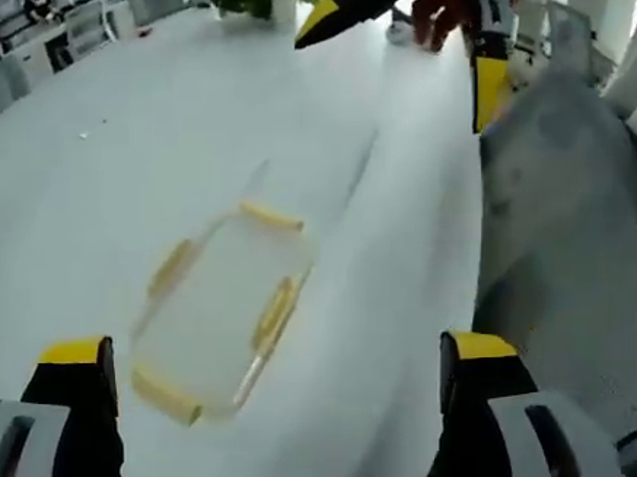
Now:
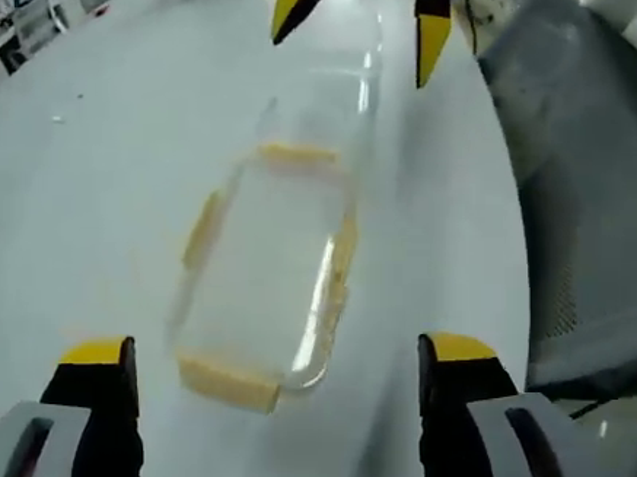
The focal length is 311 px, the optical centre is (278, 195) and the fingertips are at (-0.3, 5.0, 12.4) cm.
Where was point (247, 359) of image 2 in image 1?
[183, 379]
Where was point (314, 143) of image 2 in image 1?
[286, 211]
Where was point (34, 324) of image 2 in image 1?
[28, 313]
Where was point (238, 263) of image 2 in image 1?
[193, 302]
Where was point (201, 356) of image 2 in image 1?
[145, 369]
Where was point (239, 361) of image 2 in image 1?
[175, 379]
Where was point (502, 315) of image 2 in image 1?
[418, 383]
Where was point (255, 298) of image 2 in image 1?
[200, 333]
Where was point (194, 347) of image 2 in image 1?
[143, 362]
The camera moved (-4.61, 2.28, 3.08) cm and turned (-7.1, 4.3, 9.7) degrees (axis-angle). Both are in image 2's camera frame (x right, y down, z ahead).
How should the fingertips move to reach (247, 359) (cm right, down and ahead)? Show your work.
Match in image 1: (183, 379)
Lens distortion: too large to triangulate
Depth by eye ~ 17.6 cm
Right of the camera ~ -2.0 cm
Down from the camera ~ 10.3 cm
From the fingertips = (right, down, depth) - fingertips = (-2.0, 10.3, 17.6) - (-0.3, 5.0, 12.4) = (-1.7, 5.3, 5.2) cm
If I closed now, would that point be between the fingertips? no
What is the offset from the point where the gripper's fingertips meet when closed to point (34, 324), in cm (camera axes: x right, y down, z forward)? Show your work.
Match in image 1: (28, 313)
Lens distortion: too large to triangulate
Depth by eye ~ 19.2 cm
Right of the camera ~ -21.7 cm
Down from the camera ~ 11.4 cm
From the fingertips = (right, down, depth) - fingertips = (-21.7, 11.4, 19.2) - (-0.3, 5.0, 12.4) = (-21.4, 6.4, 6.8) cm
If I closed now, would that point be between the fingertips? no
